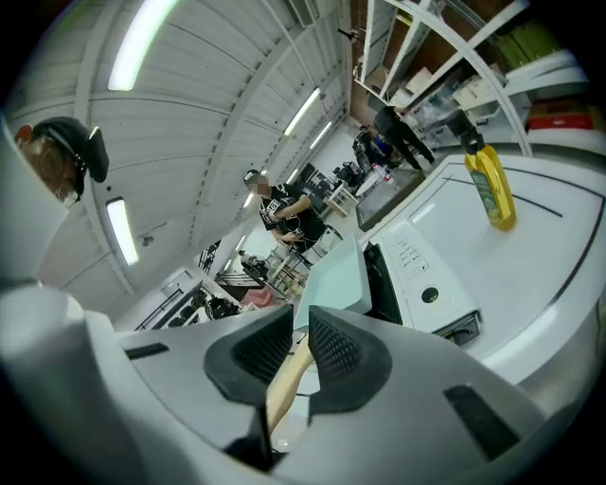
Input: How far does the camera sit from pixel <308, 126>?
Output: approximately 3888 millimetres
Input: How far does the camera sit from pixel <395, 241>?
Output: approximately 265 millimetres
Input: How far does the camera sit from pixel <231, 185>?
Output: approximately 3242 millimetres
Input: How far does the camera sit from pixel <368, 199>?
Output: approximately 1377 millimetres
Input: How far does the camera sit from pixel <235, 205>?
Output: approximately 4220 millimetres
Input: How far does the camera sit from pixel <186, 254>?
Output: approximately 3173 millimetres
